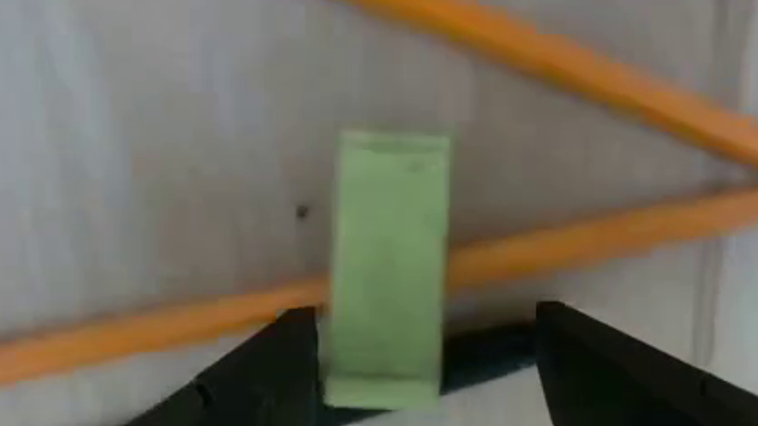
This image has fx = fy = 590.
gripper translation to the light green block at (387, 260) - 0.3 inches to the left, 0.5 inches up, 0.1 inches back
